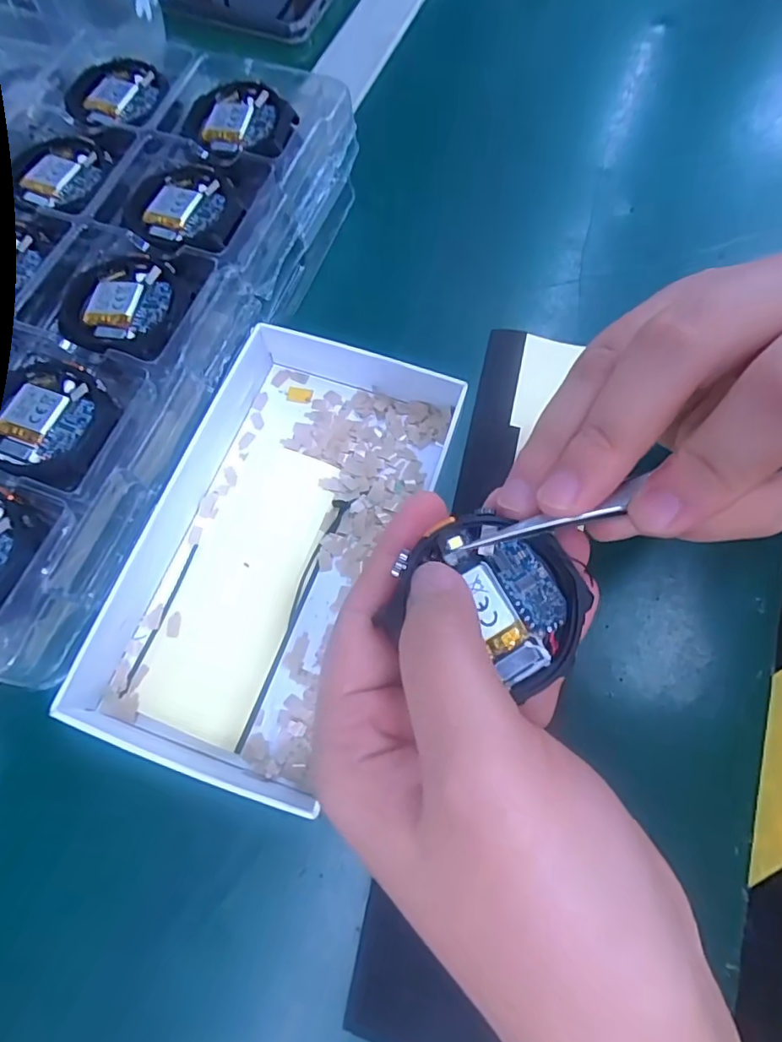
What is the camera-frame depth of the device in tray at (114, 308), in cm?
22.9
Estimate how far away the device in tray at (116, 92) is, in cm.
27.3
